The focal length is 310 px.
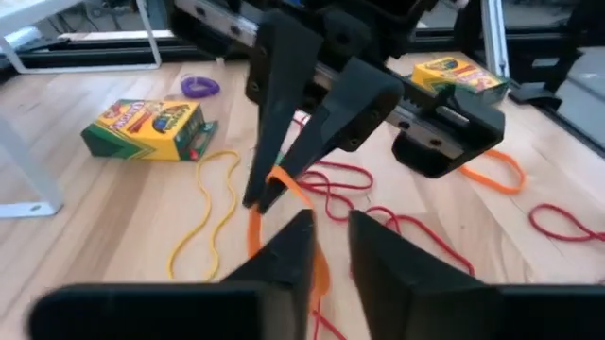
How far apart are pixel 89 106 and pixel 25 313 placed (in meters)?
0.286

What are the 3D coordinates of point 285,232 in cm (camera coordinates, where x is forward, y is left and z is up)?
(8.6, 0.5, -1.7)

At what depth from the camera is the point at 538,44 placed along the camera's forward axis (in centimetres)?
53.0

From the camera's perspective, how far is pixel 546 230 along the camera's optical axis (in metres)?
0.235

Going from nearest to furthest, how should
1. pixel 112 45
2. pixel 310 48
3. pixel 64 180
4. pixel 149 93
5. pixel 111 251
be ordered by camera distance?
1. pixel 310 48
2. pixel 111 251
3. pixel 64 180
4. pixel 149 93
5. pixel 112 45

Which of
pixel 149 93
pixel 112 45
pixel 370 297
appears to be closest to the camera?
pixel 370 297

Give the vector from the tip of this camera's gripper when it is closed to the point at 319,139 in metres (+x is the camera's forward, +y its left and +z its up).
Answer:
(0.021, 0.004, 0.033)

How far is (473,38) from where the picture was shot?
0.517m

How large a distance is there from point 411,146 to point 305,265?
0.462ft

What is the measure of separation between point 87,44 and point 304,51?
1.814 ft

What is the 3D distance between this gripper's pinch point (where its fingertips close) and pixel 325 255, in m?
0.119

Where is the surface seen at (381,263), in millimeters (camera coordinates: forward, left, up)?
(72, -18, -21)

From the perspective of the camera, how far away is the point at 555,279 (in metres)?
0.207

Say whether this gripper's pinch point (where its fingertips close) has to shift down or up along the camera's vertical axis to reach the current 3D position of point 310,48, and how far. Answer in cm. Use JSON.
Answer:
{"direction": "up", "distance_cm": 7.3}

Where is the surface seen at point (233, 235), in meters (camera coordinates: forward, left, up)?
(0.236, 0.055, -0.049)

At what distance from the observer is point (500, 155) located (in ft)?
1.000

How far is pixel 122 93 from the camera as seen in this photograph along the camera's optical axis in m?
0.420

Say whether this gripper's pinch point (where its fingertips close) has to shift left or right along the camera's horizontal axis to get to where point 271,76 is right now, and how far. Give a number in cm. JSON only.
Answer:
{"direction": "left", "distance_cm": 2.5}

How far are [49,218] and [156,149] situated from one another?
10.1 centimetres

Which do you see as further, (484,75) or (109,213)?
(484,75)

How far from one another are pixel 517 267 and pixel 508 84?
0.272 m

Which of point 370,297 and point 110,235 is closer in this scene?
point 370,297

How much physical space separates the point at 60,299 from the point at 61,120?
43.4 centimetres

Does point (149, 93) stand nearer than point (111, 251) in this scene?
No

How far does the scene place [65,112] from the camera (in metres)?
0.381

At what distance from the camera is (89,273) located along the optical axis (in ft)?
0.697

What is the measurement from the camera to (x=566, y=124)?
1.158ft
